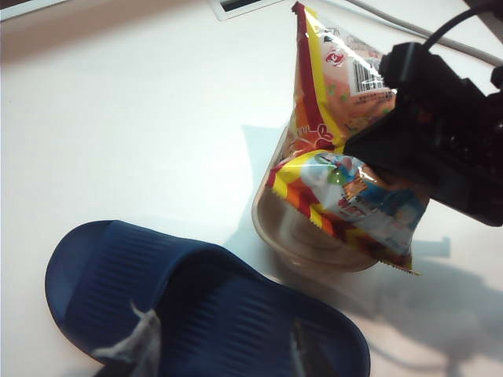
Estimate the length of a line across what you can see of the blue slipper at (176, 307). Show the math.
Physical span ≈ 27.3 cm
Edges: (46, 275), (369, 355)
Span in pixels = √((369 − 46)² + (355 − 275)²) = 333 px
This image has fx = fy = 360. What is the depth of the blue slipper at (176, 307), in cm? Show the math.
Distance = focal length × physical span ÷ span in pixels = 360 × 27.3 ÷ 333 = 29.5 cm
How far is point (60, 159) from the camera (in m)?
0.40
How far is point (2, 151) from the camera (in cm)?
41.4
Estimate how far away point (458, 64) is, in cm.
42.5
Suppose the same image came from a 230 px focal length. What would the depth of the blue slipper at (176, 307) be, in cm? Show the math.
Distance = focal length × physical span ÷ span in pixels = 230 × 27.3 ÷ 333 = 18.9 cm
